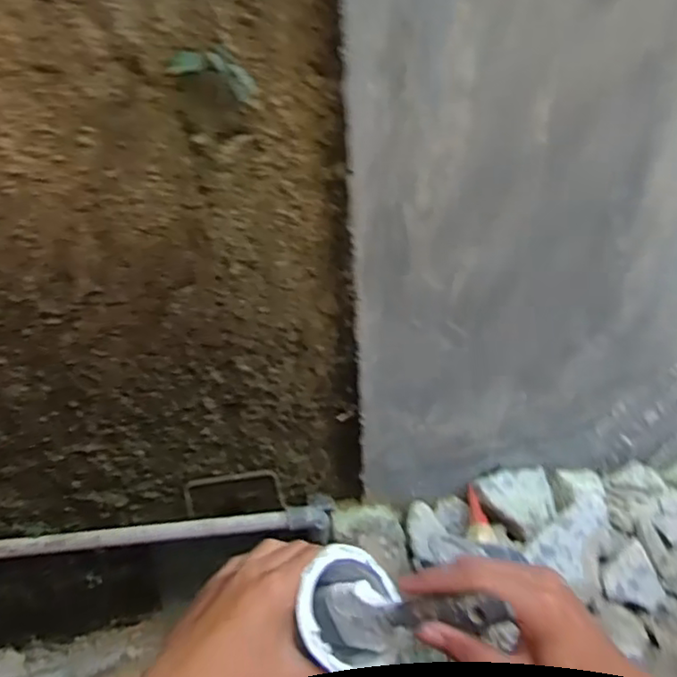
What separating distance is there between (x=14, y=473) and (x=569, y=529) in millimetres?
743

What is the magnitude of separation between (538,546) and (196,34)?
2.517 feet

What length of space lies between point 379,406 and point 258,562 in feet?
1.20

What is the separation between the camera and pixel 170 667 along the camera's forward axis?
0.43m

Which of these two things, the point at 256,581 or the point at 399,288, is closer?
the point at 256,581

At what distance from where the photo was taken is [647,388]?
95.8 cm

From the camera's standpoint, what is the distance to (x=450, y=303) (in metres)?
0.74

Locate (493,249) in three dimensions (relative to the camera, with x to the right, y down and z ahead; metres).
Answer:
(0.167, -0.096, 0.698)

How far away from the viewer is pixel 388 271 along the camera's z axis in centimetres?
69.6

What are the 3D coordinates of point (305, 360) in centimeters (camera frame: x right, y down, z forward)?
(-3.9, 2.6, 76.7)

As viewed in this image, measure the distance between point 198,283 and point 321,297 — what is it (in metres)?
0.14

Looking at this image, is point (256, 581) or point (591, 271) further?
point (591, 271)

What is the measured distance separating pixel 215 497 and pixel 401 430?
269 millimetres

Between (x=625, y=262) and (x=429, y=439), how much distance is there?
34.1 centimetres

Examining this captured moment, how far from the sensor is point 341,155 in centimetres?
61.3

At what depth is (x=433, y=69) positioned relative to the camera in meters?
0.57

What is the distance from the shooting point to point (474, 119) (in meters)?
0.61

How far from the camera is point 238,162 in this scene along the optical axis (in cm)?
60.3

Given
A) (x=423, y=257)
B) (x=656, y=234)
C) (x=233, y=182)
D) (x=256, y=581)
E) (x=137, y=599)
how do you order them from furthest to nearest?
(x=137, y=599) > (x=656, y=234) > (x=423, y=257) > (x=233, y=182) > (x=256, y=581)

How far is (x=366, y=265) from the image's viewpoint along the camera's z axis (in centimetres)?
68.7

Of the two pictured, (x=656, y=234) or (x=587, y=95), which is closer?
(x=587, y=95)

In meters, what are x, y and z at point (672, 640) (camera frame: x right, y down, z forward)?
(0.429, 0.389, 0.836)

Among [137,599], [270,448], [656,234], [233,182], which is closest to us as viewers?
[233,182]
